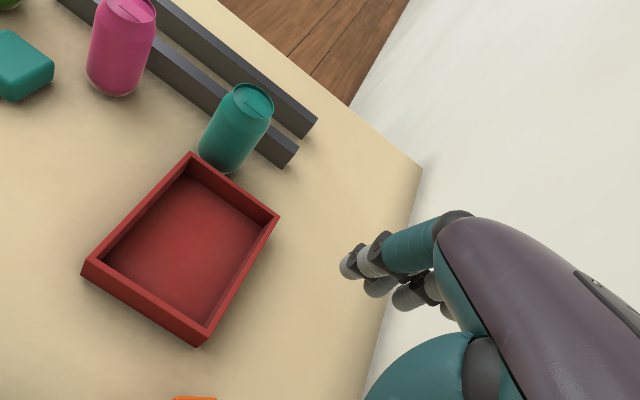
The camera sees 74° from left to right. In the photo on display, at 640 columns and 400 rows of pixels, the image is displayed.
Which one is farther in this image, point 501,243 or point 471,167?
point 471,167

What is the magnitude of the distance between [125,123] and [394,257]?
0.316 metres

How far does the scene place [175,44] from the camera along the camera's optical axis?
470 millimetres

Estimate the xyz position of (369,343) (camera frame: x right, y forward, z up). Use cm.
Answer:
(4.8, 41.0, -13.9)

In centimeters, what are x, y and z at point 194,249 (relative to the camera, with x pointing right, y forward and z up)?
(-10.5, 35.6, -4.2)

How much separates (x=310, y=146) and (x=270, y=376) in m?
0.265

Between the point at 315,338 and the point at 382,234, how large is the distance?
0.744 feet

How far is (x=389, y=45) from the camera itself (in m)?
2.211

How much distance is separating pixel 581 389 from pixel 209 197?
352mm

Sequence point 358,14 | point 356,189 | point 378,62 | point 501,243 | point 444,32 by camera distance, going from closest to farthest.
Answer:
point 501,243
point 356,189
point 444,32
point 378,62
point 358,14

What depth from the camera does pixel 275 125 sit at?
1.613 feet

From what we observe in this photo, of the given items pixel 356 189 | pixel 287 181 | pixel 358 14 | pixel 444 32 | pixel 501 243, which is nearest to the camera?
pixel 501 243

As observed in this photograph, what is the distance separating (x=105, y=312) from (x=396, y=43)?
6.366 feet

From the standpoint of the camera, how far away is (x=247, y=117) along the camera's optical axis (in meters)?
0.349

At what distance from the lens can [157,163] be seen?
0.383 meters

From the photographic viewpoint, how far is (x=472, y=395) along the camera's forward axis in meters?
0.087

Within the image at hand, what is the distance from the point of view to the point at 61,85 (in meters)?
0.371

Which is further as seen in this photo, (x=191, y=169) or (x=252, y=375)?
(x=191, y=169)

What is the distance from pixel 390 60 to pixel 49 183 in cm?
162.8

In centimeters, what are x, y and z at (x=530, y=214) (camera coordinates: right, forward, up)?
(16.9, 34.0, -1.2)

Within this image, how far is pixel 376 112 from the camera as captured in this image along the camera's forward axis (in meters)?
1.250

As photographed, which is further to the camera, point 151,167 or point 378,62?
point 378,62

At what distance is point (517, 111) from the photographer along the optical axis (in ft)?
1.561
